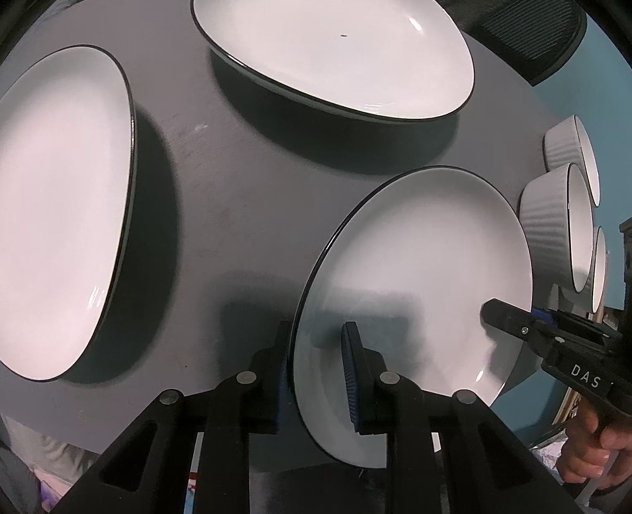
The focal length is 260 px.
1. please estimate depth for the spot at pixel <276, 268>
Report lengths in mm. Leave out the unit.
119
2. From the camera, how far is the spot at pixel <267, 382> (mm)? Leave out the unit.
76
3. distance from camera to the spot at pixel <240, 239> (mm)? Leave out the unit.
114
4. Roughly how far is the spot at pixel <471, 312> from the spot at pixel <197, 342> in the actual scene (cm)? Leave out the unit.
15.6
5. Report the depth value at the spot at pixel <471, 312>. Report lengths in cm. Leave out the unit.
13.5
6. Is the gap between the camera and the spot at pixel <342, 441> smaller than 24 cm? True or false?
True.
